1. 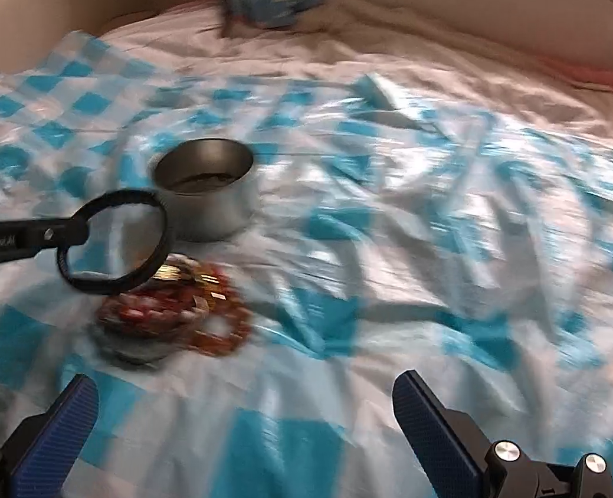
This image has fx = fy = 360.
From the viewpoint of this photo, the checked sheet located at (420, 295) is 25.1 cm away.
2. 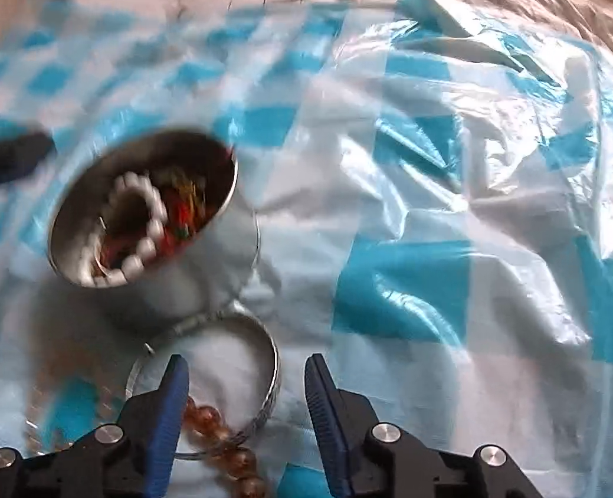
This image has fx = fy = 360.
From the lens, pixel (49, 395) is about 13.1 cm away.
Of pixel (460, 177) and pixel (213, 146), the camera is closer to pixel (213, 146).
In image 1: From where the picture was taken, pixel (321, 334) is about 23.3 cm away.
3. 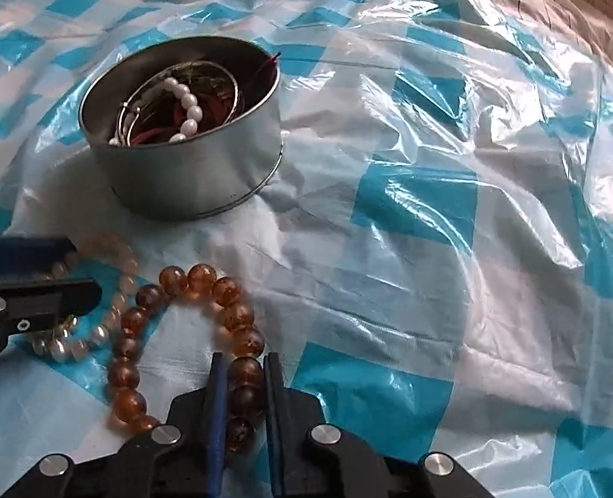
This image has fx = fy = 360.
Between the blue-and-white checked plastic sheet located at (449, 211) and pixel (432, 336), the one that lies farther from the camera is the blue-and-white checked plastic sheet located at (449, 211).
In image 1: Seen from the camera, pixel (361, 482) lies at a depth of 13.5 cm.
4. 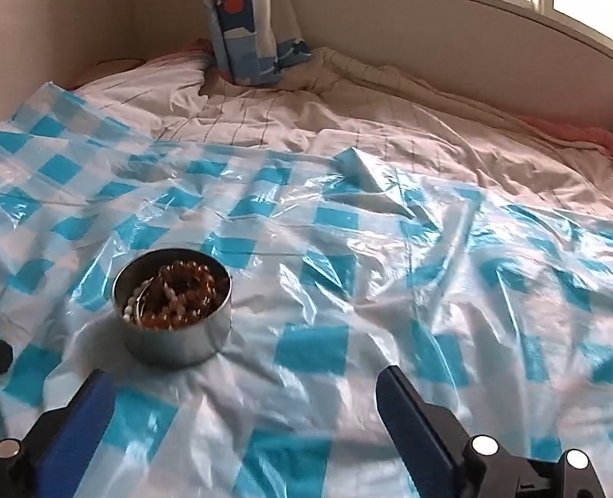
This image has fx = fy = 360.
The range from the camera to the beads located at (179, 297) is 28.3 cm.
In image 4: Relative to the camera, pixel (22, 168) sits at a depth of 42.2 cm.
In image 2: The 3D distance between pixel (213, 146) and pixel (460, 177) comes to 13.6 cm.
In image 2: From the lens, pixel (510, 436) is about 10.4 cm away.
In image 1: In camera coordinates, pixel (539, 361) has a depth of 17.7 cm.
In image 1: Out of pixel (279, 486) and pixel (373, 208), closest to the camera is pixel (279, 486).
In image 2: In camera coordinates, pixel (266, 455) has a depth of 11.6 cm.
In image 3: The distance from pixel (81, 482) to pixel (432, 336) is 11.9 cm.
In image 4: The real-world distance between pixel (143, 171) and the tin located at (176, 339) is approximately 38.8 cm.
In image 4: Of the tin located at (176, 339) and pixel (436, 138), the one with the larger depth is pixel (436, 138).
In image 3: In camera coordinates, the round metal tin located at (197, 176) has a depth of 14.5 cm.
